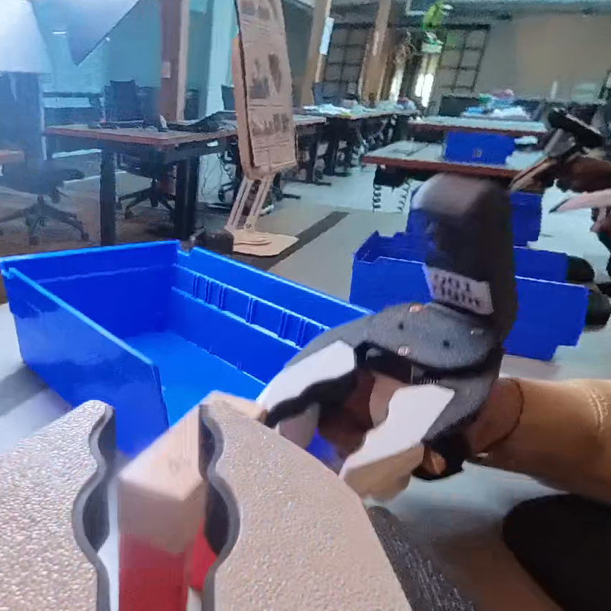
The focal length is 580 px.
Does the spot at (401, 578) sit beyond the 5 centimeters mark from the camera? yes
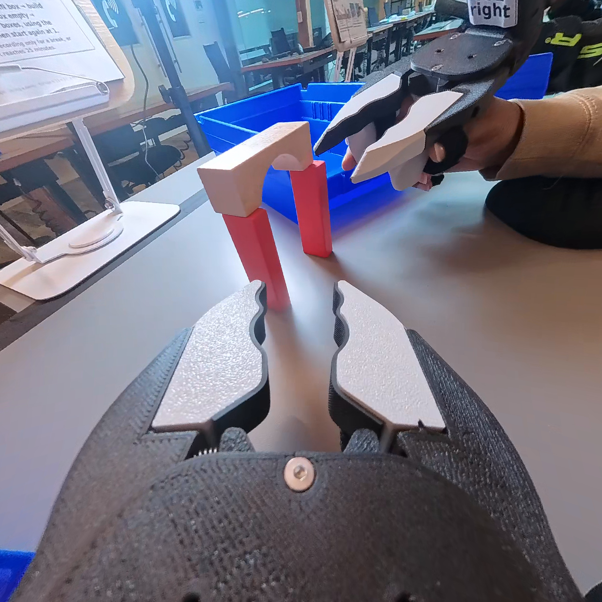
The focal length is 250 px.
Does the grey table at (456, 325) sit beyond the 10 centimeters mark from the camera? yes
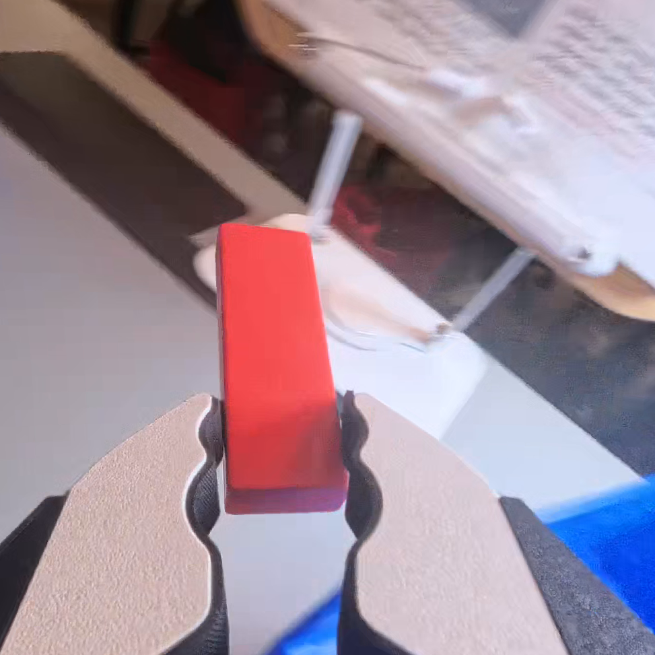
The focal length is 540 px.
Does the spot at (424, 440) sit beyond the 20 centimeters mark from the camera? no
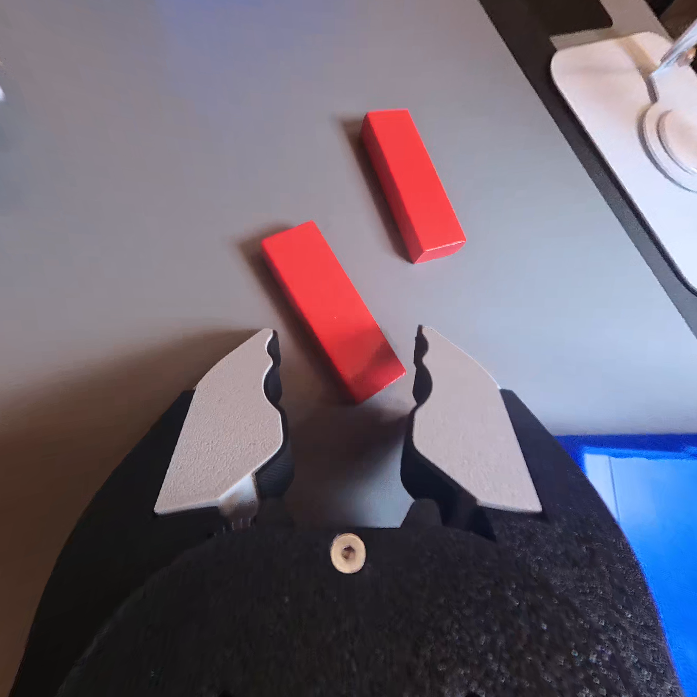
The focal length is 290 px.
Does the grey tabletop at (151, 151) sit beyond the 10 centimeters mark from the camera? yes
